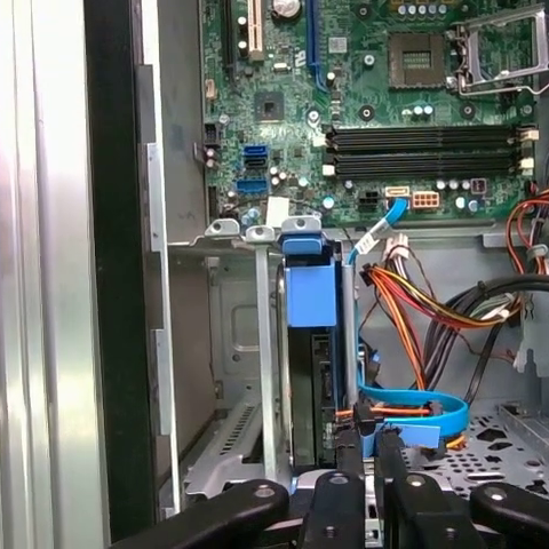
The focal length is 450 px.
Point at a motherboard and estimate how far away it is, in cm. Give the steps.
Pixel: (339, 114)
Edges: (205, 113), (533, 113)
Size in pixels = 533 − 205 = 328 px
True size ≈ 24.8 cm
Depth = focal length × true size / size in pixels = 450 × 24.8 / 328 = 34.0 cm
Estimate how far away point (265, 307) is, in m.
0.205
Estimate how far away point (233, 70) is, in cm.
33.8
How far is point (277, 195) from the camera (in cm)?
34.1
